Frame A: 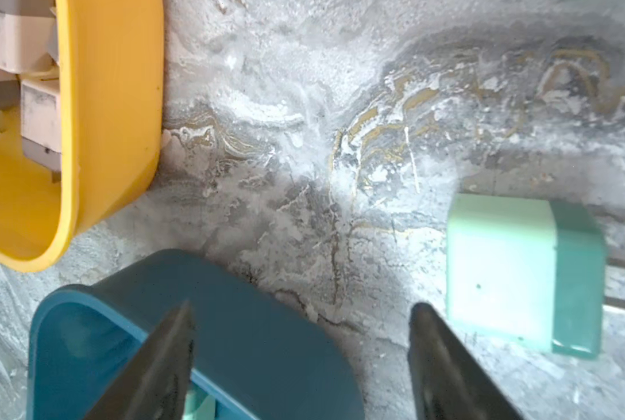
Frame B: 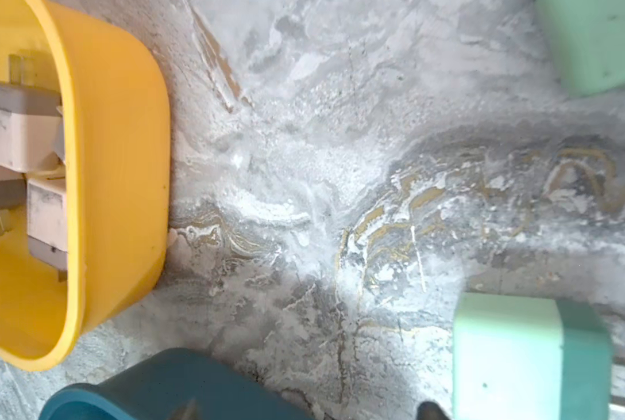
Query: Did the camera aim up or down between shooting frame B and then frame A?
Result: down
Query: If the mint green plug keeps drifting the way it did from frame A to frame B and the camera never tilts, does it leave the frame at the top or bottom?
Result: bottom
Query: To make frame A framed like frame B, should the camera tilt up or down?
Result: up
